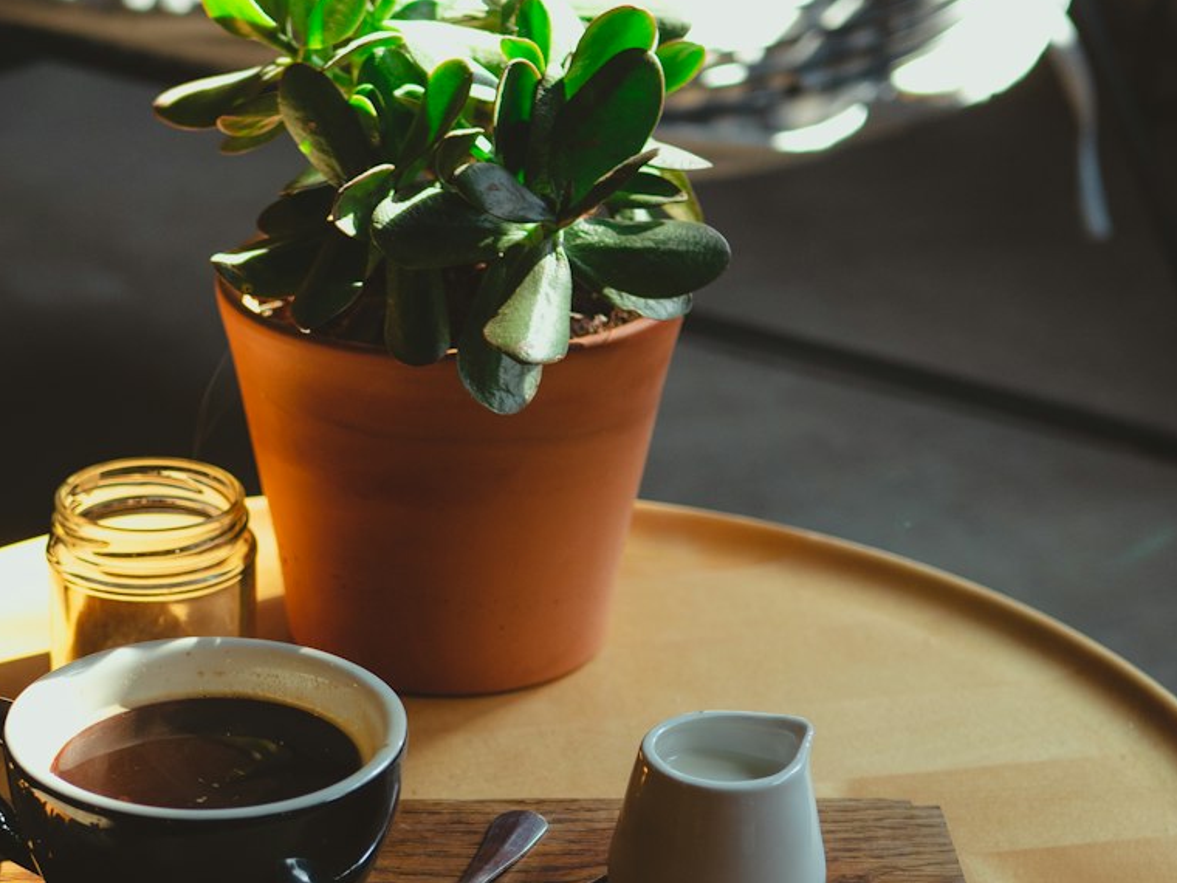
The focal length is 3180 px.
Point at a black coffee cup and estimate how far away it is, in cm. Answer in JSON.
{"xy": [183, 849], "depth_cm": 77.9}
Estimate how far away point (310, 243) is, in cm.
92.7
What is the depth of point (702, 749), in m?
0.838
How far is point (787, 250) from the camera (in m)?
2.390
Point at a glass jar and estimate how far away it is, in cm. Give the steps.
Pixel: (147, 555)
Opposite edges: (51, 589), (245, 521)
Apparent size = sqrt((245 - 51)**2 + (589 - 521)**2) = 206 px
Real size ~ 6.0 cm
Depth = focal length * real size / apparent size = 3180 * 6.0 / 206 = 92.6 cm
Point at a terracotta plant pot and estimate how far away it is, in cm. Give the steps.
Pixel: (448, 501)
Opposite edges: (257, 463), (624, 533)
Apparent size = sqrt((624 - 257)**2 + (533 - 463)**2) = 374 px
Real size ~ 11.2 cm
Depth = focal length * real size / apparent size = 3180 * 11.2 / 374 = 95.2 cm
